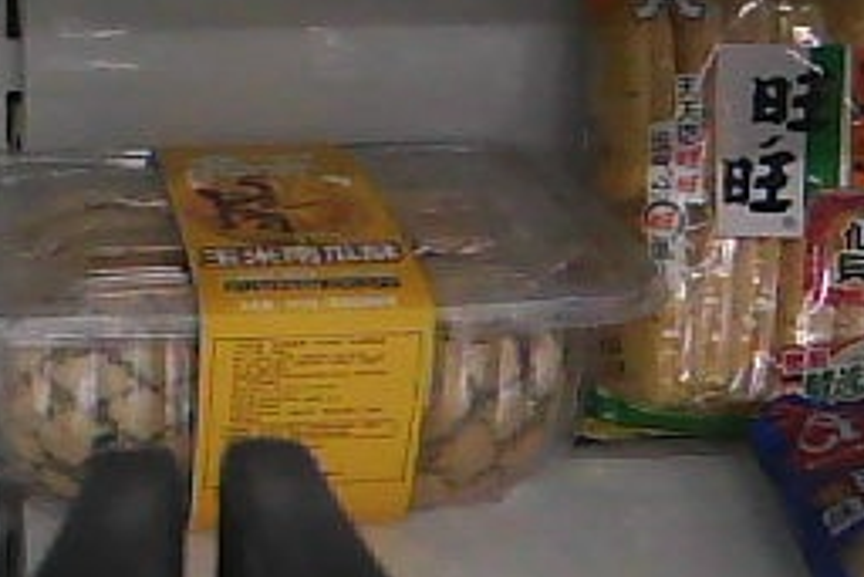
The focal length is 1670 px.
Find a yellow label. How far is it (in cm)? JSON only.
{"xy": [315, 298], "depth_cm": 51.1}
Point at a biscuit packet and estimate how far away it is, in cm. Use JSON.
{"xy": [744, 28], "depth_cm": 60.7}
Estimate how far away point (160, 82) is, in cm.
64.8
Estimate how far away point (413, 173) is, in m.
0.621
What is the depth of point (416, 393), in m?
0.526
